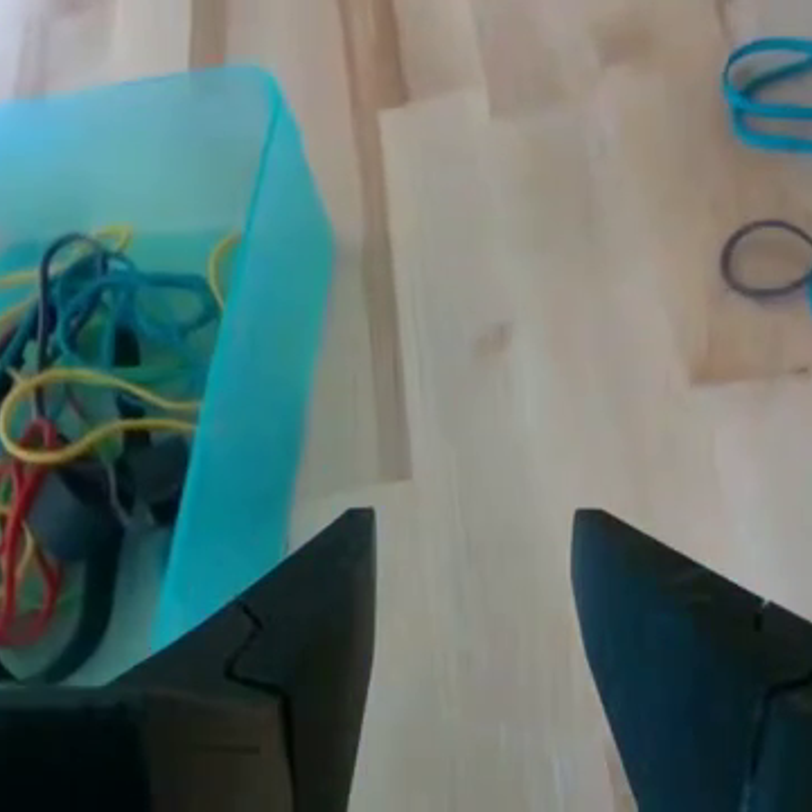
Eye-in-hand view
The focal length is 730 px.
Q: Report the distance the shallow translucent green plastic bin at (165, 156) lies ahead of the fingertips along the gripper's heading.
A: 181mm from the fingertips.
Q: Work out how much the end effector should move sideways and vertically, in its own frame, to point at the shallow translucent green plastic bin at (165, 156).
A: It's 99mm to the left and 53mm up.
